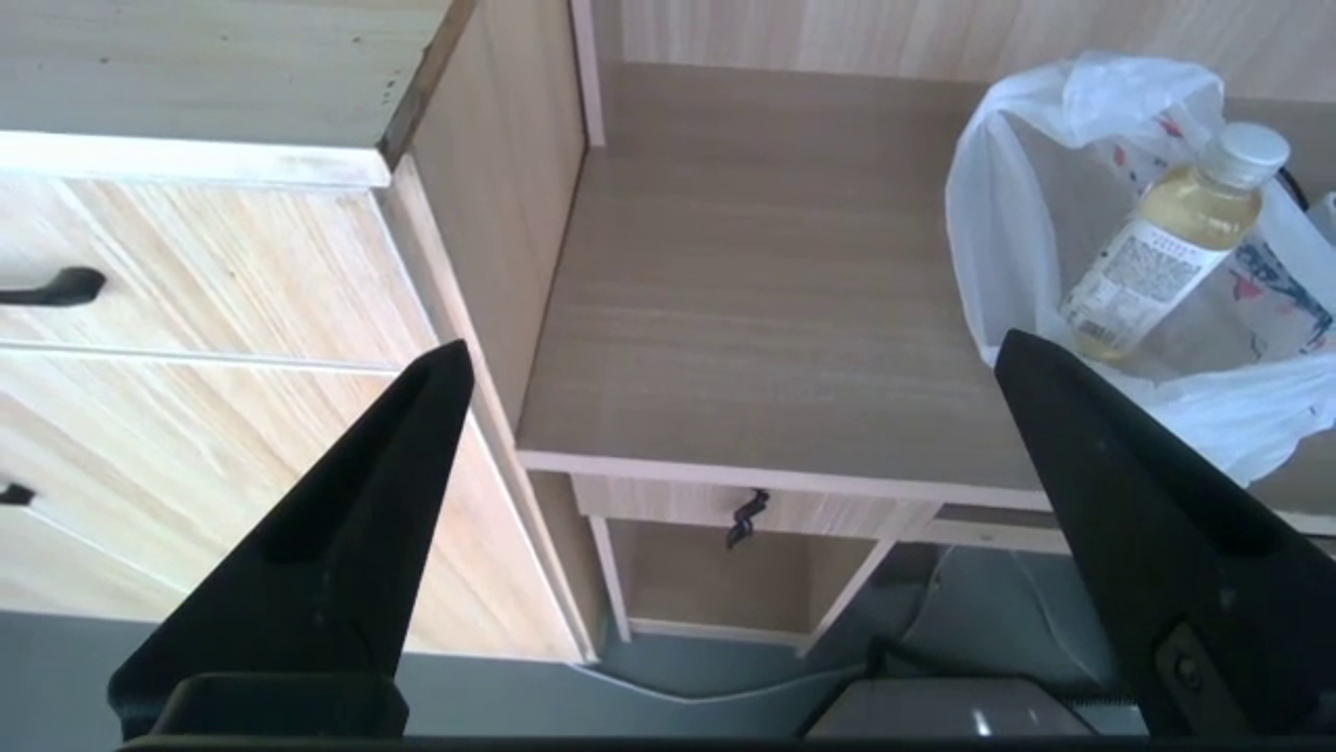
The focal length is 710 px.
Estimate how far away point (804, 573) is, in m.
0.995
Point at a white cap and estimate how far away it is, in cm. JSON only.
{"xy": [1245, 153], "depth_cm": 37.9}
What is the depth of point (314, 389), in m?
0.393
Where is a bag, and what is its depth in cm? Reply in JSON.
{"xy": [1082, 126], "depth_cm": 51.8}
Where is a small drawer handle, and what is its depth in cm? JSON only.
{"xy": [76, 283], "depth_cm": 32.4}
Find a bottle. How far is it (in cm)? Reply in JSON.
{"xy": [1195, 216], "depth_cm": 40.6}
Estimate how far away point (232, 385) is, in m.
0.396
